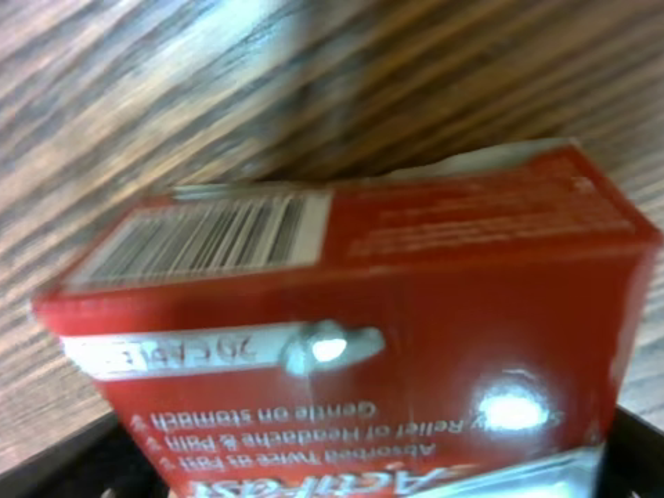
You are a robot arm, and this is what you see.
The photo places the spot at pixel (512, 75) at a depth of 6.3 centimeters.
The depth of the spot at pixel (497, 127) is 6.8 centimeters.
The camera's distance to the spot at pixel (249, 465) comes out to 6.9 centimeters.
